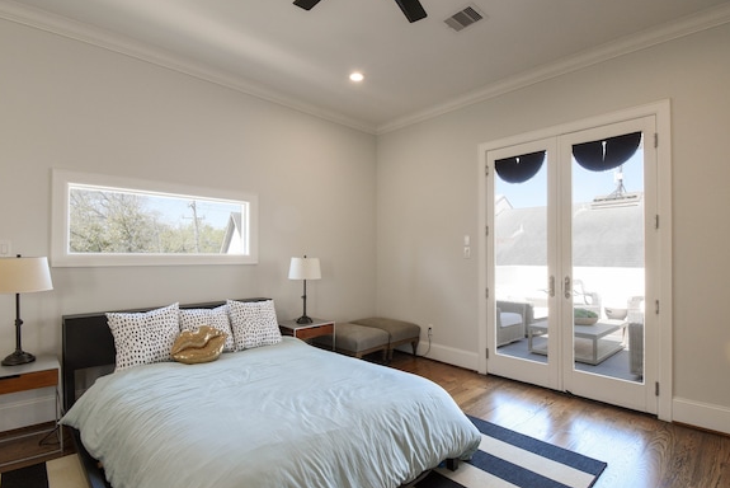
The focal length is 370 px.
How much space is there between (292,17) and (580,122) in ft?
8.67

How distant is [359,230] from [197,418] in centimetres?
354

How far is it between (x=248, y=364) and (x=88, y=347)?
1.23 m

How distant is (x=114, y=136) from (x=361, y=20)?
7.39ft

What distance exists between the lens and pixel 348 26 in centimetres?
296

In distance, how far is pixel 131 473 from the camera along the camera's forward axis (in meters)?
1.62

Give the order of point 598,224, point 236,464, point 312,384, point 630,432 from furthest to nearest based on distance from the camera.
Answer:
point 598,224, point 630,432, point 312,384, point 236,464

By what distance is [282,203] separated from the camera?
4.24 m

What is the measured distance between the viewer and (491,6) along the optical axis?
2716 millimetres

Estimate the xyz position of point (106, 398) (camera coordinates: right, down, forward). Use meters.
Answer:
(-1.53, 0.92, 2.19)

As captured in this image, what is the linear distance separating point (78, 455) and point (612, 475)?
3.30 meters

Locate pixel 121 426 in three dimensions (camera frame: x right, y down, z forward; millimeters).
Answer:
(-1252, 939, 1896)

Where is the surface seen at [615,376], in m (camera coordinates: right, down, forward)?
(2.15, 1.14, 3.09)

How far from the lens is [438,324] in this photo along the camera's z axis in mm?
4462

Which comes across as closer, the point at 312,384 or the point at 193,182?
the point at 312,384

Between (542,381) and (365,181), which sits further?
(365,181)

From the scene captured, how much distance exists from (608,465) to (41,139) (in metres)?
4.56

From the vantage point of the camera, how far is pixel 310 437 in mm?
1582

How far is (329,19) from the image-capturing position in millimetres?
2881

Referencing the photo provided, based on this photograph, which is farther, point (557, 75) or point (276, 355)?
point (557, 75)

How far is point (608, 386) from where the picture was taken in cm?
311

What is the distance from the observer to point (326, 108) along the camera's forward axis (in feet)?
15.0

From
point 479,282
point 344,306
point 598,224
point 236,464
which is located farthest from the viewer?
point 344,306
